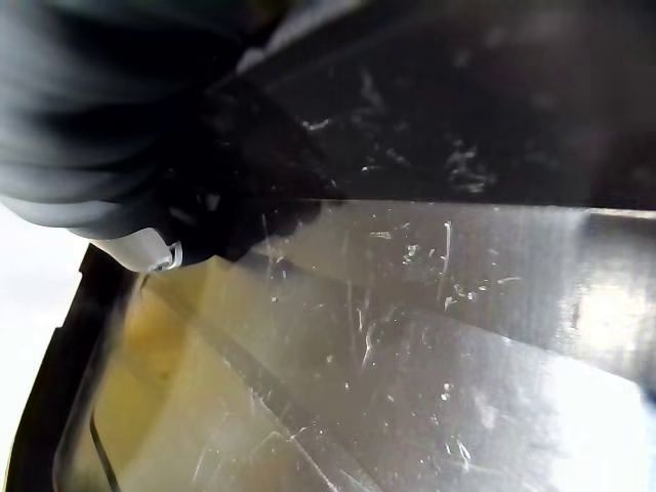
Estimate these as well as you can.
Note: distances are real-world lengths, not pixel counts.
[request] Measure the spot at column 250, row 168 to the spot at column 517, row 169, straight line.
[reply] About 60 millimetres
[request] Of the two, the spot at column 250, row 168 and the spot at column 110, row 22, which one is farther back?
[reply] The spot at column 250, row 168
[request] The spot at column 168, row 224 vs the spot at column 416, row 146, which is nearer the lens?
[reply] The spot at column 416, row 146
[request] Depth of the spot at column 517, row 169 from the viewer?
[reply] About 51 millimetres
